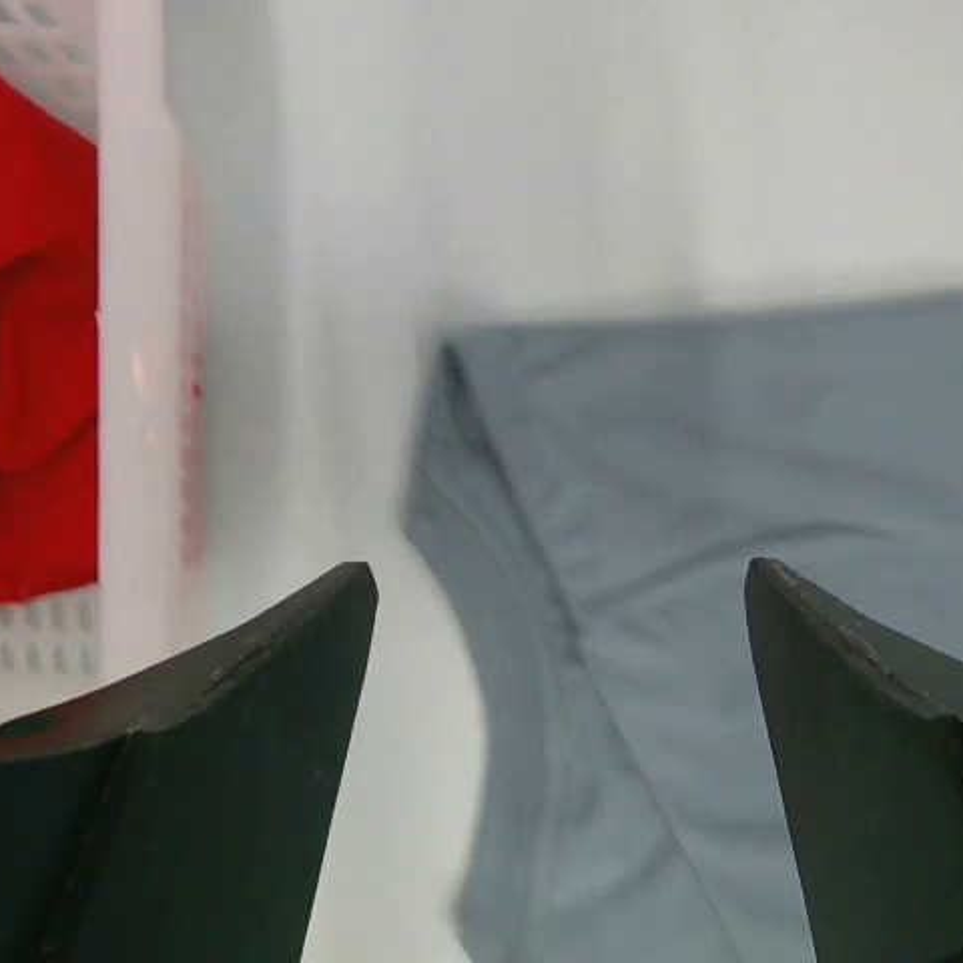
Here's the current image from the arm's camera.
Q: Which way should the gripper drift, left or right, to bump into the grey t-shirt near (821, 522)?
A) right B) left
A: A
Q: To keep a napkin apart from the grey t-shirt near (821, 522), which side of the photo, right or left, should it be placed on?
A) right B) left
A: B
